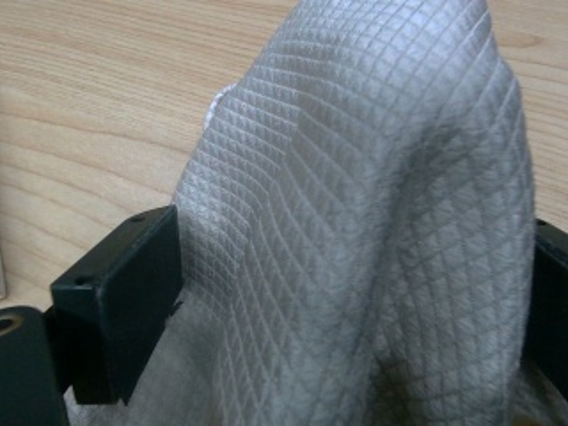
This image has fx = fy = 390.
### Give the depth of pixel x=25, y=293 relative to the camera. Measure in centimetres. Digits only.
10.3

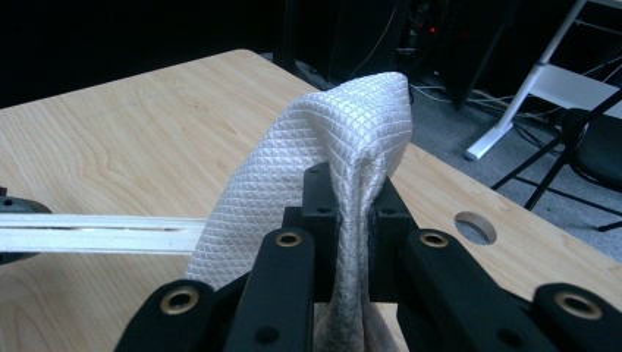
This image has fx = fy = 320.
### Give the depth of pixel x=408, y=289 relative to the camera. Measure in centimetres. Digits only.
7.1

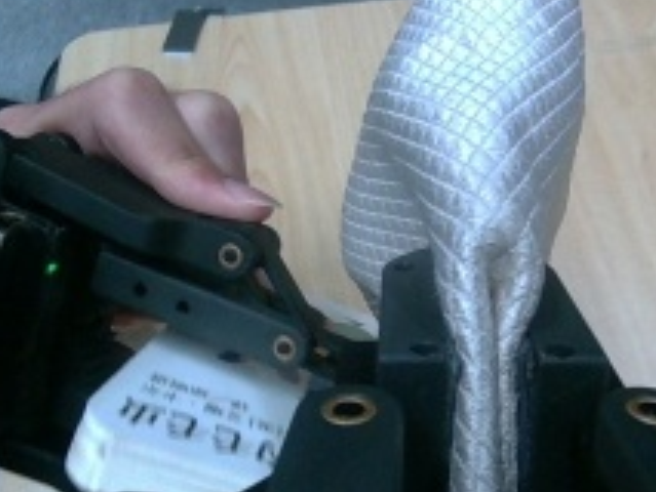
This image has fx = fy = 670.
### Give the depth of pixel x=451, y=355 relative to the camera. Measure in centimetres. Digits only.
8.0

